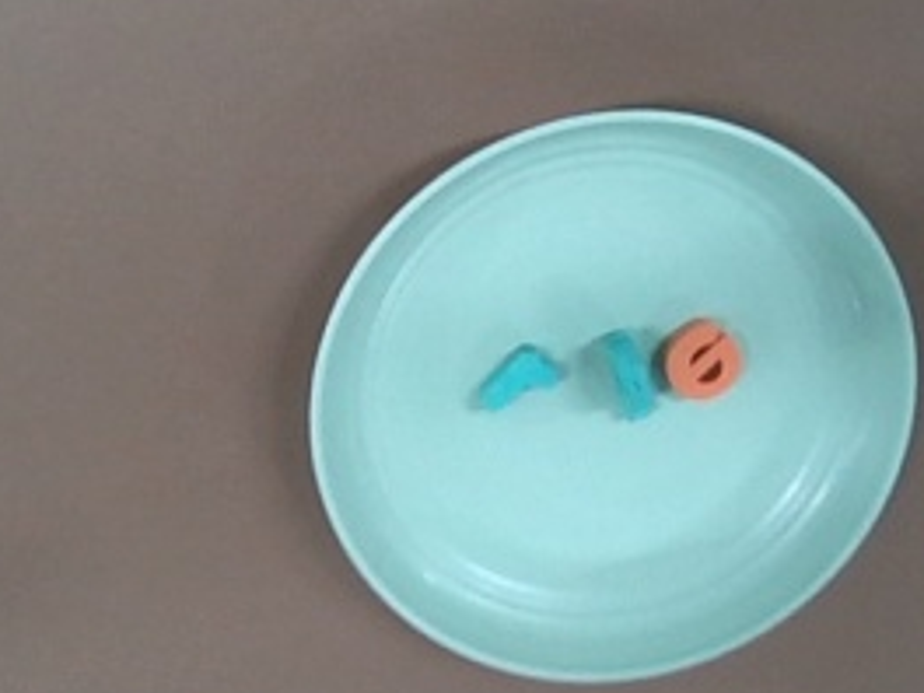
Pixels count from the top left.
### What's the blue plate at (568, 540)'s width?
(A) 0.425m
(B) 0.198m
(C) 0.916m
(D) 1.971m
B

